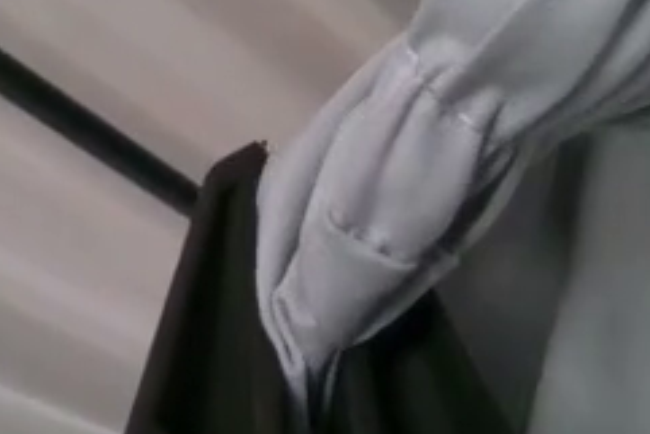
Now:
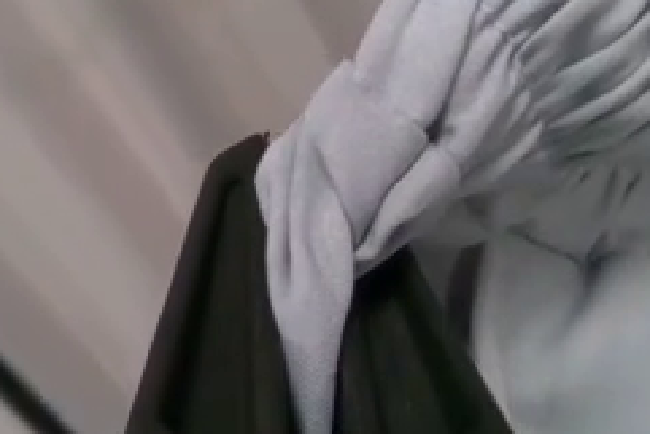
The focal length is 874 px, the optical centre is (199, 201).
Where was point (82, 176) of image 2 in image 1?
[224, 24]
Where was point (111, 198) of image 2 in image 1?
[259, 39]
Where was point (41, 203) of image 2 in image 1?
[191, 62]
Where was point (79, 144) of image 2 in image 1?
out of view
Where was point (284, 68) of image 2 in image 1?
out of view
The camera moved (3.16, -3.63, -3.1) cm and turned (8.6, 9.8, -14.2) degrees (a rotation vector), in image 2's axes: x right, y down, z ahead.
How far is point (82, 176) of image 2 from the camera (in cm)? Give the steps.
In image 1: (224, 24)
Lens distortion: small
With the camera's turn undone = (224, 24) rotated by (-8.6, -9.8, 14.2) degrees = (102, 149)
Shift in y = 149 − 176 = -27 px
Pixels from centre = 149 − 201 = -52 px
Depth = (focal length × move down − pixels from centre × move ahead) / shift = (874 × (-3.63) − (-52) × (-3.1)) / (-27) = (-3172.62 − 161.2) / (-27) = -3333.82 / (-27) = 123.5 cm
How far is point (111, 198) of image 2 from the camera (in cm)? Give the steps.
In image 1: (259, 39)
Lens distortion: small
With the camera's turn undone = (259, 39) rotated by (-8.6, -9.8, 14.2) degrees = (132, 172)
Shift in y = 172 − 198 = -26 px
Pixels from centre = 172 − 201 = -29 px
Depth = (focal length × move down − pixels from centre × move ahead) / shift = (874 × (-3.63) − (-29) × (-3.1)) / (-26) = (-3172.62 − 89.9) / (-26) = -3262.52 / (-26) = 125.5 cm
